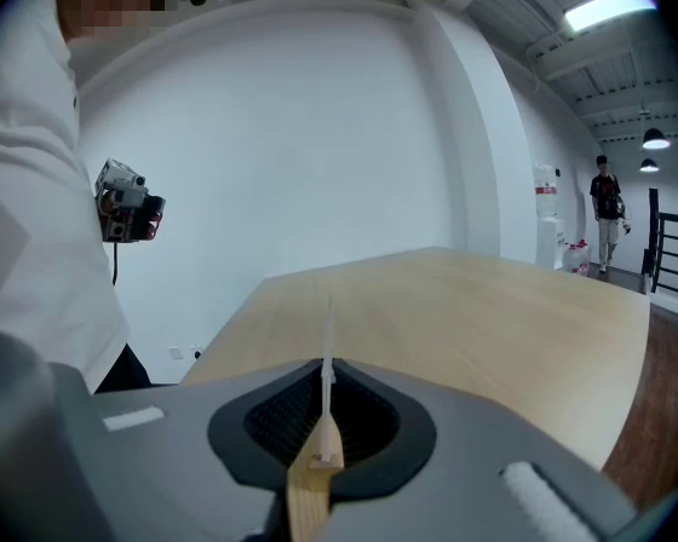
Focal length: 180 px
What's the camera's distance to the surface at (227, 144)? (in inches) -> 29.4 in.
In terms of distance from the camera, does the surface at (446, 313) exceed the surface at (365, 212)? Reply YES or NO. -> NO.
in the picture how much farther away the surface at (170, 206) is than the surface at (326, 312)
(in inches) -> 12.3 in.
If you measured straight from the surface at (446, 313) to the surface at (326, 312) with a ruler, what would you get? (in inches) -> 10.5 in.
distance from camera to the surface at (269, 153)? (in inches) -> 31.5 in.
